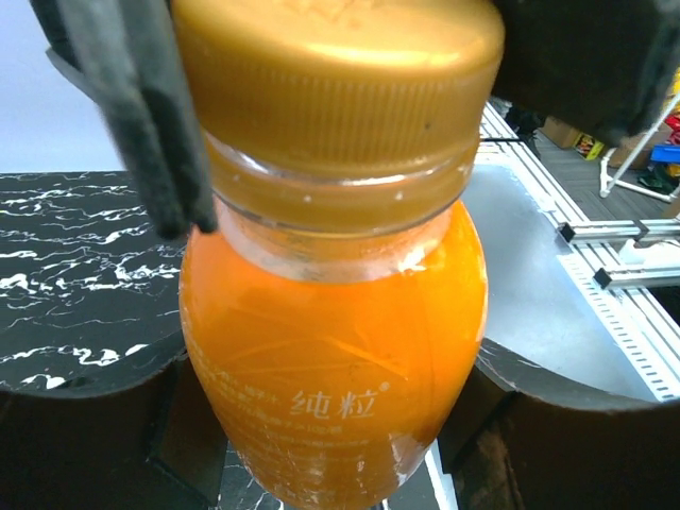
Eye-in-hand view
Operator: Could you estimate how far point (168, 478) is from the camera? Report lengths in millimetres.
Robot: 82 mm
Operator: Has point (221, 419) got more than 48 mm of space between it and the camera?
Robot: yes
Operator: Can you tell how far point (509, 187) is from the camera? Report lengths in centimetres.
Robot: 86.3 cm
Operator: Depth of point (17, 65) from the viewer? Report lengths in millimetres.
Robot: 656 mm
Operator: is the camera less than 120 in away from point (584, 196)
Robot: yes
